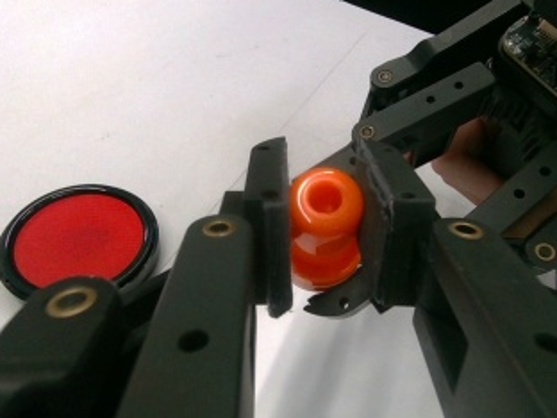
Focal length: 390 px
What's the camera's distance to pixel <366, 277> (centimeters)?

It's about 9.3 cm away.

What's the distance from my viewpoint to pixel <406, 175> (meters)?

Approximately 0.090 m.

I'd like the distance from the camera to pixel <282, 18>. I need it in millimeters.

Roughly 386 mm from the viewpoint.

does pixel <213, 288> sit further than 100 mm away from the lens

Nope.

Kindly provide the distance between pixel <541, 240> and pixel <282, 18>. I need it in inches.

My estimate is 13.8 in.

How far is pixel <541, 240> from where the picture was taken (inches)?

The depth is 4.1 in.

